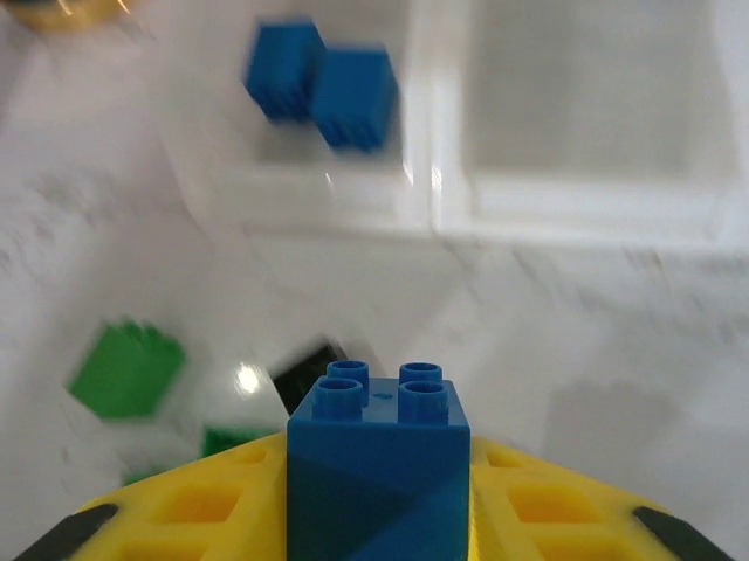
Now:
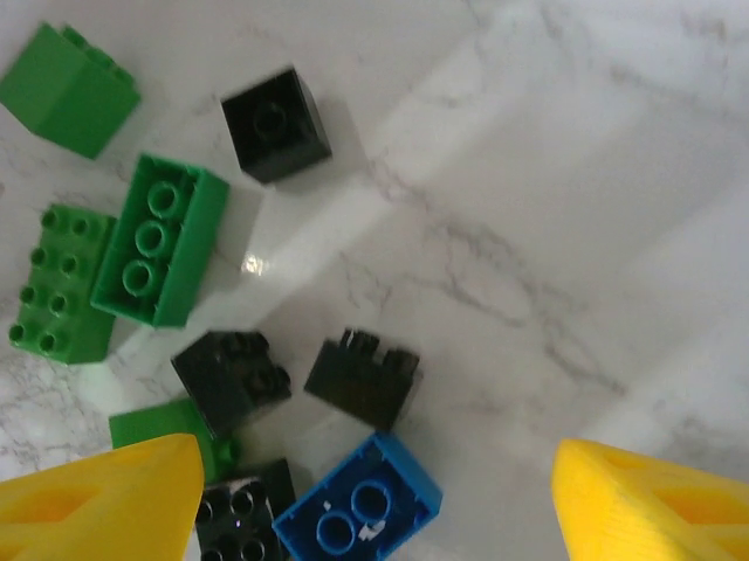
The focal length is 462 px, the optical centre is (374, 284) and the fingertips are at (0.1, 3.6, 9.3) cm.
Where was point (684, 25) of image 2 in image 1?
[628, 258]
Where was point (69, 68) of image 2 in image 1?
[133, 362]
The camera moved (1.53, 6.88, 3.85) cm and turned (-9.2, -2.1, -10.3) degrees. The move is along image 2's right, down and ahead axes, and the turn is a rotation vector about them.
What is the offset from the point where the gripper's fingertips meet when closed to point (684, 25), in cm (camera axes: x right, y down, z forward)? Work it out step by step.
Same point in image 1: (628, 258)
Lens distortion: small
Without the rotation = (628, 258) rotated by (9.2, 2.1, 10.3) degrees = (662, 231)
Shift in y = 231 - 25 = 206 px
Pixels from centre = 231 - 284 = -53 px
Depth = (focal length * move down - pixels from centre * move ahead) / shift = (462 * 6.88 - (-53) * 3.85) / 206 = (3178.56 - (-204.05)) / 206 = 3382.61 / 206 = 16.4 cm
Right of the camera = (x - centre x) * depth / focal length = (684 - 374) * 16.4 / 462 = 11.0 cm
Down from the camera = (y - centre y) * depth / focal length = (25 - 284) * 16.4 / 462 = -9.2 cm
From the fingertips = (right, down, depth) - fingertips = (11.0, -9.2, 16.4) - (0.1, 3.6, 9.3) = (10.9, -12.8, 7.1) cm
Would the fingertips close on that exact spot? no
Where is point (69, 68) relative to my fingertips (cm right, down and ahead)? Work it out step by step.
Same point in image 1: (133, 362)
Lens distortion: small
Without the rotation = (133, 362) rotated by (9.2, 2.1, 10.3) degrees = (152, 245)
Shift in y = 245 - 68 = 177 px
Pixels from centre = 245 - 284 = -39 px
Depth = (focal length * move down - pixels from centre * move ahead) / shift = (462 * 6.88 - (-39) * 3.85) / 177 = (3178.56 - (-150.15)) / 177 = 3328.71 / 177 = 18.8 cm
Right of the camera ≈ -12.6 cm
Down from the camera ≈ -8.9 cm
From the fingertips = (right, down, depth) - fingertips = (-12.6, -8.9, 18.8) - (0.1, 3.6, 9.3) = (-12.7, -12.5, 9.5) cm
Would the fingertips close on that exact spot? no
